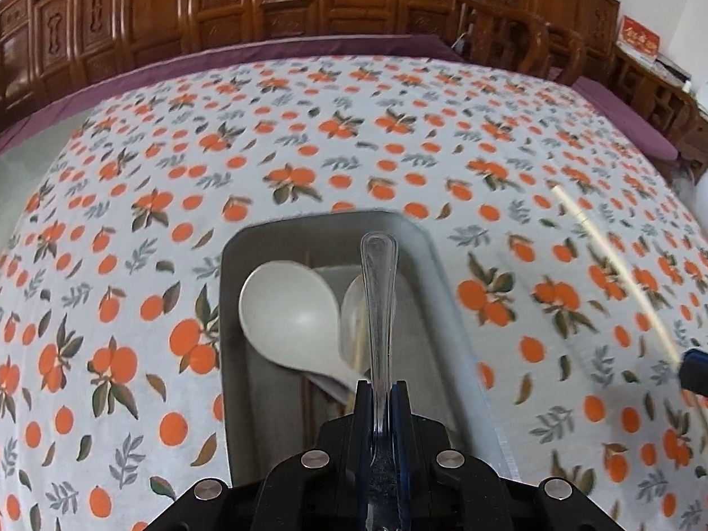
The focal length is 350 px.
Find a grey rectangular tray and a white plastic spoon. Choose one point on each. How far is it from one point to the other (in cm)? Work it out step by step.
Grey rectangular tray: pixel (431, 350), depth ≈ 22.4 cm
White plastic spoon: pixel (287, 307), depth ≈ 18.4 cm
Difference in the image plane ≈ 8.8 cm
Depth difference = 22.4 - 18.4 = 4.0 cm
Distance = √(difference in the image plane² + depth difference²) = √(8.8² + 4.0²) = 9.7 cm
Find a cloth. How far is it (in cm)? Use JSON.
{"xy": [93, 419], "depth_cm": 16.6}
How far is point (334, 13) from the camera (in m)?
0.85
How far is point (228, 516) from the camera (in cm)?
6.4
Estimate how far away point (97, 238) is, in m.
0.24
